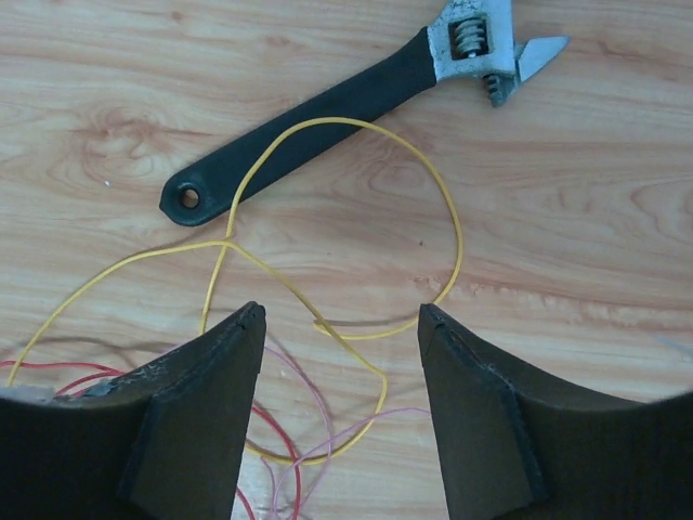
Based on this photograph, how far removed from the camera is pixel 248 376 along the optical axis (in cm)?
12.1

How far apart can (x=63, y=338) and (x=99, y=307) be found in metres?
0.022

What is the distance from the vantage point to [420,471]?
0.641 feet

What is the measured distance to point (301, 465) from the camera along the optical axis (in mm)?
195

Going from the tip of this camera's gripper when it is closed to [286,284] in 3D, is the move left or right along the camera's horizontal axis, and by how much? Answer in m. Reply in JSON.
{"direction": "left", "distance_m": 0.019}

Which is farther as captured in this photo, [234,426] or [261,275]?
[261,275]

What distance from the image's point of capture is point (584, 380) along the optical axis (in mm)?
193

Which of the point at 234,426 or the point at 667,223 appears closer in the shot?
the point at 234,426

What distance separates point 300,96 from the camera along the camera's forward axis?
183 millimetres

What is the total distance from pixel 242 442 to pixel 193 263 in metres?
0.096

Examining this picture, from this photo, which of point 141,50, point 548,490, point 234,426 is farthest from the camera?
point 141,50

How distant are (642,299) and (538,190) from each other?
70 millimetres

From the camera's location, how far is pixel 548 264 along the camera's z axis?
0.189m

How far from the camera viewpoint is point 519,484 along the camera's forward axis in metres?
0.069

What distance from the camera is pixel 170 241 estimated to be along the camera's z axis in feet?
0.615

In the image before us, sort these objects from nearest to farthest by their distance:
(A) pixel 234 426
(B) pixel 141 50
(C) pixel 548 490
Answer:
(C) pixel 548 490 < (A) pixel 234 426 < (B) pixel 141 50

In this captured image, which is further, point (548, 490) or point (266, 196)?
point (266, 196)

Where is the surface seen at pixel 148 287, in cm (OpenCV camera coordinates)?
(-8.8, 1.4, 18.9)

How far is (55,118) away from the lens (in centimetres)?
18.3

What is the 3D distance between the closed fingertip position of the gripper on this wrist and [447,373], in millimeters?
52

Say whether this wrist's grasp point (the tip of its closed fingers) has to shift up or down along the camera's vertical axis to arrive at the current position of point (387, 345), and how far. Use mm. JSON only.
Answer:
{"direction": "down", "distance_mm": 20}

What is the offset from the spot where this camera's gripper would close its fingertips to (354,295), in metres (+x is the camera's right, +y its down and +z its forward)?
(0.011, -0.003, 0.040)

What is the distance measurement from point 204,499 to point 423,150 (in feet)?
0.503

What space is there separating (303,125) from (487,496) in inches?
5.78

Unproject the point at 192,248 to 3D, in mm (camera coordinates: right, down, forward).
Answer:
(-68, -4, 188)

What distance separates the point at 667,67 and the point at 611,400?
183 millimetres

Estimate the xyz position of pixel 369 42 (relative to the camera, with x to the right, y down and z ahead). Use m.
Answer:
(0.011, -0.093, 0.182)
